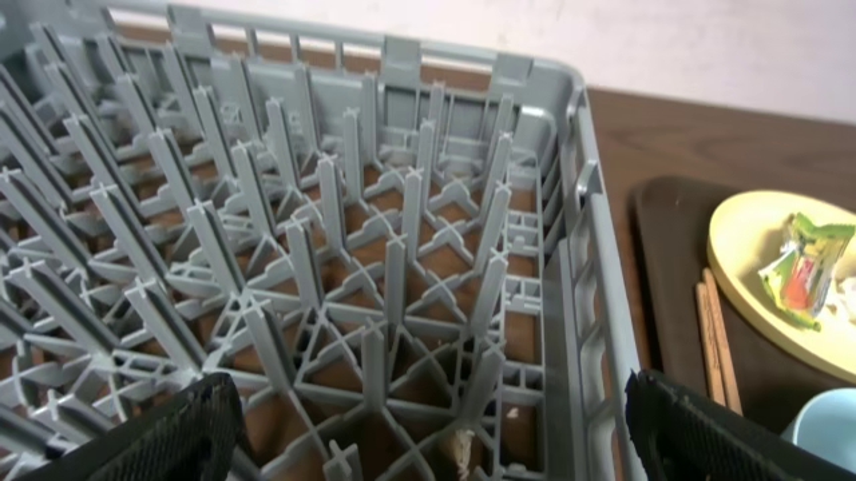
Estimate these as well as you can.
L/R offset to the light blue bowl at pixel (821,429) from the tips?
Answer: Right: 22.4 centimetres.
how far do the fingers have to go forward to get to the yellow plate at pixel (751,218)
Answer: 28.0 centimetres.
What's the distance from the claw tips to the grey dish rack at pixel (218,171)?
Answer: 32.9 centimetres.
The yellow plate sideways from the fingers: how far?
Answer: Right: 28.3 centimetres.
Up or down in my own frame, to aim at the light blue bowl?
Answer: Down.
What is the forward (approach-axis) distance from the jaw tips to the light blue bowl?
Answer: 10.4 centimetres.
